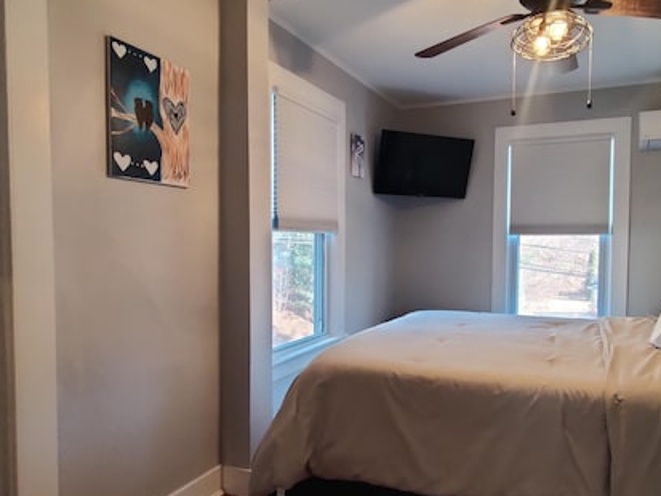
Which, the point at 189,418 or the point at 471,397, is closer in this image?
the point at 471,397

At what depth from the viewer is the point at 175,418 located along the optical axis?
223 cm

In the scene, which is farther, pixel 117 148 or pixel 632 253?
pixel 632 253

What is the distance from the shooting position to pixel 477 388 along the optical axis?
1542mm

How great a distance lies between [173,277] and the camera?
7.31 feet

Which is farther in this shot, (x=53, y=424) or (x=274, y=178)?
(x=274, y=178)

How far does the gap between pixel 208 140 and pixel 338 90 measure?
138 cm

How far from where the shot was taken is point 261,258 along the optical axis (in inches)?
99.0

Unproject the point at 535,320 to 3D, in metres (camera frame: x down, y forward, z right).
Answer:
(0.41, 2.70, 1.16)

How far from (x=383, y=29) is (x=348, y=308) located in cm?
184

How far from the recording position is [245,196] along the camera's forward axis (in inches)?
96.4

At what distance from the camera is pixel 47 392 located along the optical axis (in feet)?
5.55

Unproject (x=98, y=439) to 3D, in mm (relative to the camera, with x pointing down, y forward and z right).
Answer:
(720, 1884, -864)

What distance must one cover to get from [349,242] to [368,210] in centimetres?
46

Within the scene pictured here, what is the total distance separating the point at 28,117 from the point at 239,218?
987 millimetres

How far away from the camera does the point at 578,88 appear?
12.4 feet

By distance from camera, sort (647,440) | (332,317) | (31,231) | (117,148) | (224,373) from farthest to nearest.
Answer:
(332,317) > (224,373) > (117,148) > (31,231) > (647,440)

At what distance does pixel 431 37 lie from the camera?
2.98m

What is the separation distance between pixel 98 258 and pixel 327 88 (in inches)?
79.2

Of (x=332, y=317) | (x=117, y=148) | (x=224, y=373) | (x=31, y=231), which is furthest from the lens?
(x=332, y=317)

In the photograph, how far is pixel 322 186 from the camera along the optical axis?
129 inches

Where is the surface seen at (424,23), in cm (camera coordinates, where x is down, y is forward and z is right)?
(-125, 280, 53)

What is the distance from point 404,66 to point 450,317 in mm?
1812
